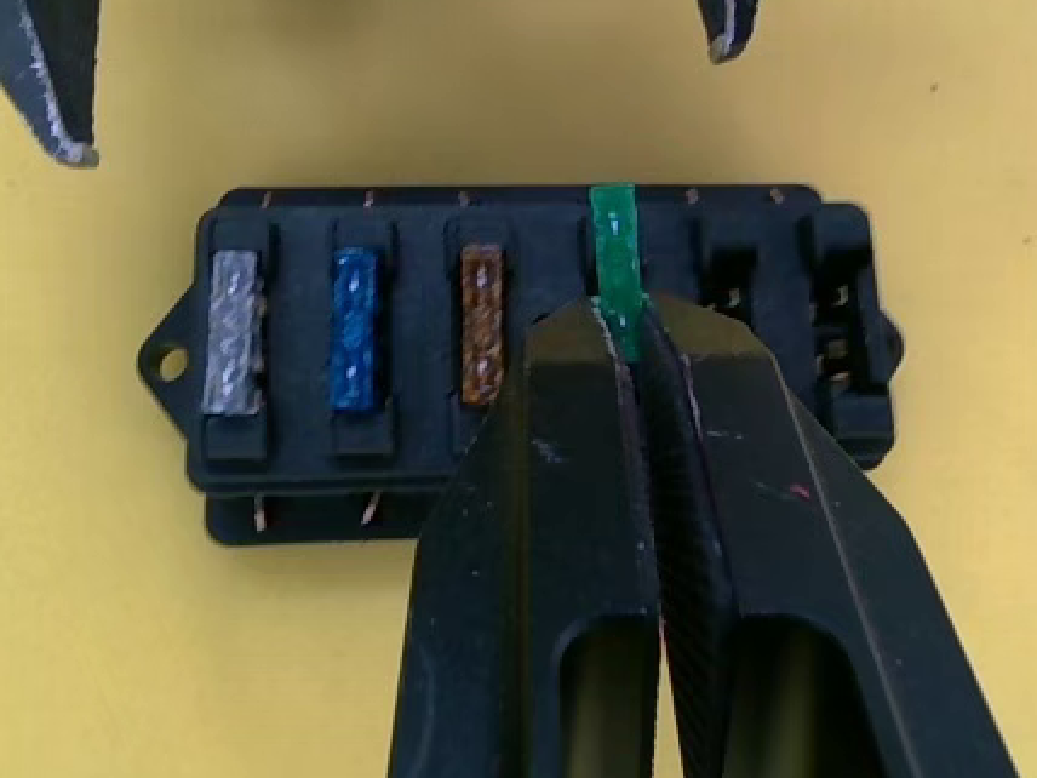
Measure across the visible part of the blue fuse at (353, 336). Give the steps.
Real size ≈ 2.0 cm
Endpoints: (352, 410), (356, 248)
Apparent size = √((356 − 352)² + (410 − 248)²) = 162 px
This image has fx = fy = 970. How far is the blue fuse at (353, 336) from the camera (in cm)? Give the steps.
Distance = focal length × real size / apparent size = 970 × 2.0 / 162 = 12.0 cm
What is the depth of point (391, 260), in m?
0.122
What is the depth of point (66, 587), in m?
0.131
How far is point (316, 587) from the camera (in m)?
0.134
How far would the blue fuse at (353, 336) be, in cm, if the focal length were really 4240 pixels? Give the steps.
Distance = focal length × real size / apparent size = 4240 × 2.0 / 162 = 52.3 cm
